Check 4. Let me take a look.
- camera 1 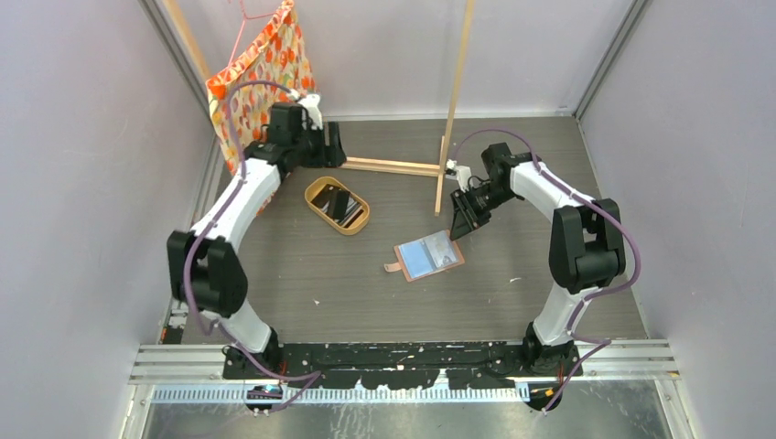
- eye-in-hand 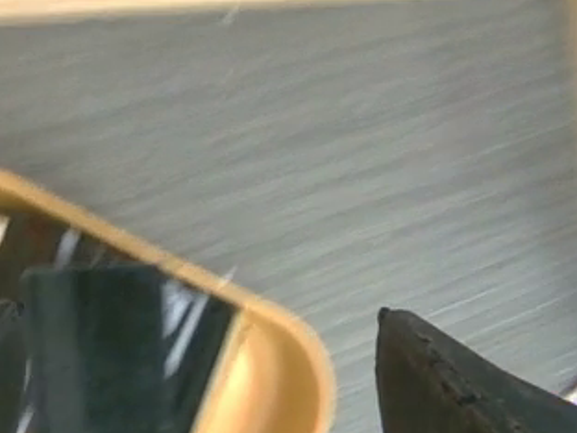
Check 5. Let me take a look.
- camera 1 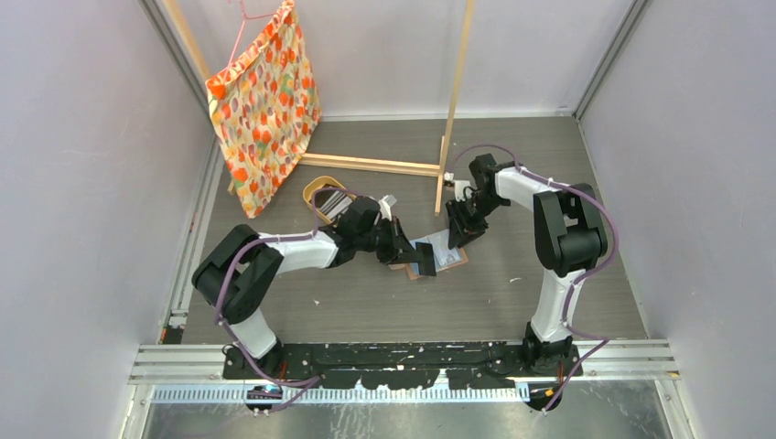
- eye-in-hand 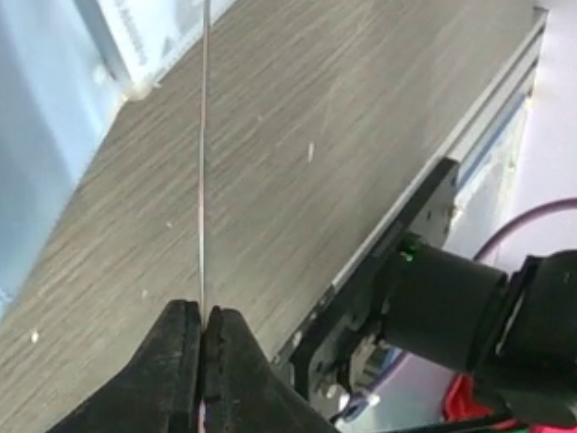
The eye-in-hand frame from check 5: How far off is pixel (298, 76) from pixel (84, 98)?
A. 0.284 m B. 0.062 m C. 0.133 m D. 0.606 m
C
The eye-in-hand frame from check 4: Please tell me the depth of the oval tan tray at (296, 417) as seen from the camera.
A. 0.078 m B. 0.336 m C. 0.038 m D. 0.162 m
B
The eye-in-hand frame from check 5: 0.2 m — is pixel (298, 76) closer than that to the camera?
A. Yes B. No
B
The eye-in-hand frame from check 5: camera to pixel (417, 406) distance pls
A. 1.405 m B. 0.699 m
B
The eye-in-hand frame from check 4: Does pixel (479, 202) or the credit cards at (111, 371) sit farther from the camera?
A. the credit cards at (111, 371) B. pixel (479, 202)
B
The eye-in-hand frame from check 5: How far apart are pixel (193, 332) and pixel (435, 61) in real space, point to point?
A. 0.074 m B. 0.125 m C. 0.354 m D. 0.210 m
C
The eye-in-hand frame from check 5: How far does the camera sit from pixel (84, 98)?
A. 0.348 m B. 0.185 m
B
